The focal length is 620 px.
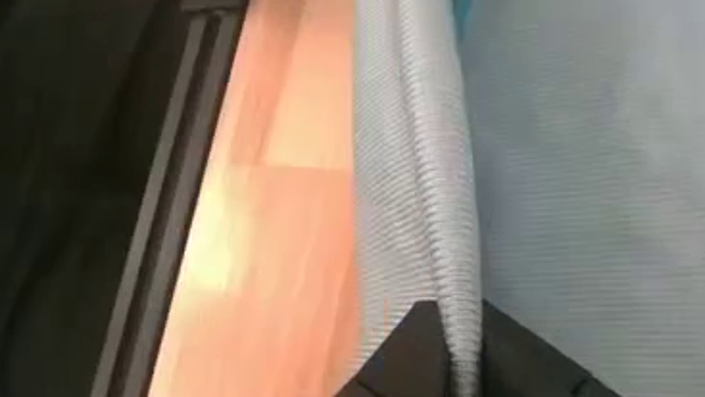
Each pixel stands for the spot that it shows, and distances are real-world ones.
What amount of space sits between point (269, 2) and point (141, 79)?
1.210 feet

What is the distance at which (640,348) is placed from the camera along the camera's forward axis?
0.12 meters

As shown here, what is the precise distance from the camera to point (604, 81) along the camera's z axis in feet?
0.44

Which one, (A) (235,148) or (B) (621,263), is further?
(A) (235,148)

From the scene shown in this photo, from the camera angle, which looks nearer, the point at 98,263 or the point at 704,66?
the point at 704,66

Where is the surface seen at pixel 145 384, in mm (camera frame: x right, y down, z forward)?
(-57, 52, 174)

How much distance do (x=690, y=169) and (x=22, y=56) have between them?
1.823 feet

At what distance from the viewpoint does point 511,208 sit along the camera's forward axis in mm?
136

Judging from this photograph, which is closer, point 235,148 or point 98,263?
point 235,148

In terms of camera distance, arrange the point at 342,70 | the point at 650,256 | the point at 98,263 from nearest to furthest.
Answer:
the point at 650,256
the point at 342,70
the point at 98,263

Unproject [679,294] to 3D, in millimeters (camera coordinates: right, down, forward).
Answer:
(62, 18, 115)

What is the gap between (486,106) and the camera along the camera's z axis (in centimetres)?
14.6

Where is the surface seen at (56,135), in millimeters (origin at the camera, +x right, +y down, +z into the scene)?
(-241, -51, 522)

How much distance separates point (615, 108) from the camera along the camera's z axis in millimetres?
131

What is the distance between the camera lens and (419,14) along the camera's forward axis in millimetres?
132

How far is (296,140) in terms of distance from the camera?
0.562 ft

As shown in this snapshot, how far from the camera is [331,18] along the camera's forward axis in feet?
0.58

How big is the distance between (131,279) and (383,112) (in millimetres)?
99

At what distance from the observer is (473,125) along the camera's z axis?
0.15m

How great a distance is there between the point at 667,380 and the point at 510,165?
0.06 metres

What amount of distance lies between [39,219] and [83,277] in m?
0.06

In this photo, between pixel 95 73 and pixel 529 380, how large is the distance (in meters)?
0.53

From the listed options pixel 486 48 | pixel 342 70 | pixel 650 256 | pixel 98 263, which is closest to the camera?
pixel 650 256
